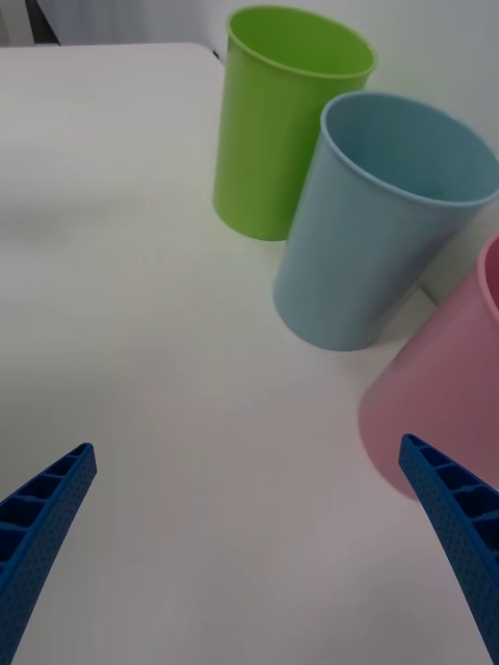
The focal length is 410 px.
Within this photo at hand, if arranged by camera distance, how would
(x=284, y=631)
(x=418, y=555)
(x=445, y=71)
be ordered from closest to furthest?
(x=284, y=631) → (x=418, y=555) → (x=445, y=71)

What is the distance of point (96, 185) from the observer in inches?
22.54

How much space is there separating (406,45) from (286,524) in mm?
560

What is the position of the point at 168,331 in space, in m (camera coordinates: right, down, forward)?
(-0.085, -0.004, 0.459)

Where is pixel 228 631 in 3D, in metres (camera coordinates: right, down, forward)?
(-0.013, 0.231, 0.315)

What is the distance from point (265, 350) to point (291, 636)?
266mm

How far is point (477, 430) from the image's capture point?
0.297 m

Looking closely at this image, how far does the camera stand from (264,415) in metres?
0.422

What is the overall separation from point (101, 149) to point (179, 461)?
1.627ft

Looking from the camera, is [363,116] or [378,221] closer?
[378,221]

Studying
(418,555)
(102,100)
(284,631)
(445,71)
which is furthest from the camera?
(102,100)

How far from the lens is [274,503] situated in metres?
0.375

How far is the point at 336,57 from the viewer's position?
49.1cm

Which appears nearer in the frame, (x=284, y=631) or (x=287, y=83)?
(x=284, y=631)

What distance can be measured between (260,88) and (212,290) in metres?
0.223

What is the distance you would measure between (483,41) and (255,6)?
247 mm

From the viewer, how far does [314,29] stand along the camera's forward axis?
0.484 m

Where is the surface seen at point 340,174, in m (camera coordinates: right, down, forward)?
(0.077, -0.130, 0.328)

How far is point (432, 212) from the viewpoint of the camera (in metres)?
0.308

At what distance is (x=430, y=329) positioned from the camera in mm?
332

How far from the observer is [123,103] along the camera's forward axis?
2.299 feet

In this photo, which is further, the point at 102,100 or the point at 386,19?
the point at 102,100

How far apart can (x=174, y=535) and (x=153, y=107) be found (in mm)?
683
